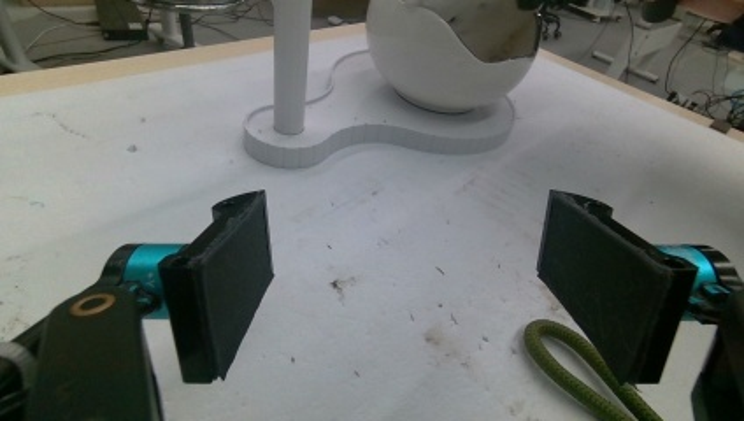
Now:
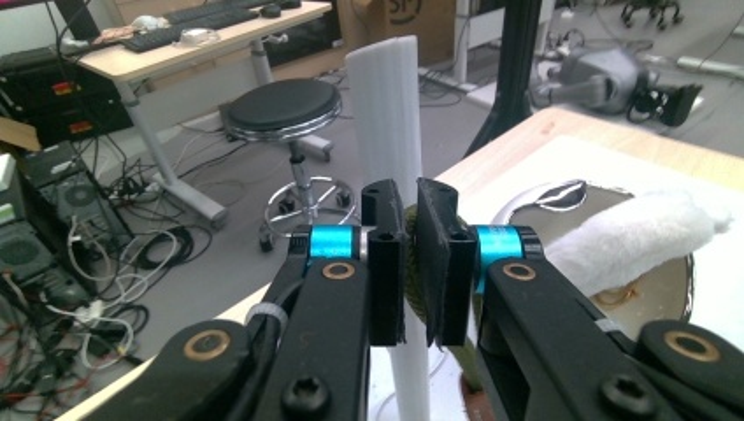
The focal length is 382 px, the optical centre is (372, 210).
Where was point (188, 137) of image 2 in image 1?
[49, 23]
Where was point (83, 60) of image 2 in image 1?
out of view
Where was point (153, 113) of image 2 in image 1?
out of view
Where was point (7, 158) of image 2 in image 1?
out of view
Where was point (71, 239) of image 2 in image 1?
out of view
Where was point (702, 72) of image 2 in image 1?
hidden
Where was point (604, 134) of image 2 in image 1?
hidden
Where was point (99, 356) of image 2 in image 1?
out of view
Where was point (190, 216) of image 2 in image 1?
hidden
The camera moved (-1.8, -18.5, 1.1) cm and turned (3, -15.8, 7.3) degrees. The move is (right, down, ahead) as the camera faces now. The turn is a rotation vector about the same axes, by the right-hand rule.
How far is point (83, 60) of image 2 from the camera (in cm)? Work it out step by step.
In image 1: out of view, so can't triangulate
Estimated depth ~ 111.5 cm
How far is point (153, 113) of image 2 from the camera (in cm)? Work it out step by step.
In image 1: out of view, so can't triangulate
Estimated depth ~ 148.6 cm
